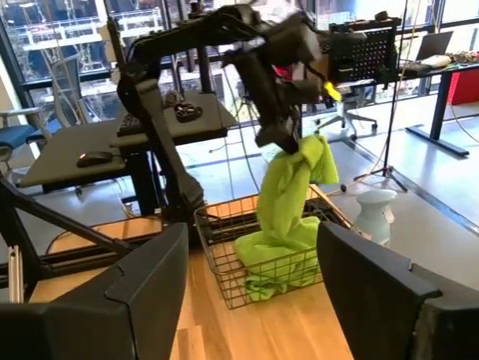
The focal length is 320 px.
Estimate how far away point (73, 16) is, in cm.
321.3
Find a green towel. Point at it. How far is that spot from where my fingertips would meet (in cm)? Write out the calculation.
Where the fingertips would meet: pixel (258, 235), depth ≈ 10.9 cm
Green towel: pixel (285, 236), depth ≈ 63.9 cm
Forward = object depth − fingertip depth = 63.9 − 10.9 = 53.0 cm
Right of the fingertips ≈ 10.6 cm
Down from the fingertips ≈ 9.3 cm
Total distance = √(forward² + right² + down²) = √(53.0² + 10.6² + 9.3²) = 54.8 cm
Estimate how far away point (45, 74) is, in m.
3.377
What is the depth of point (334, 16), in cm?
346.1
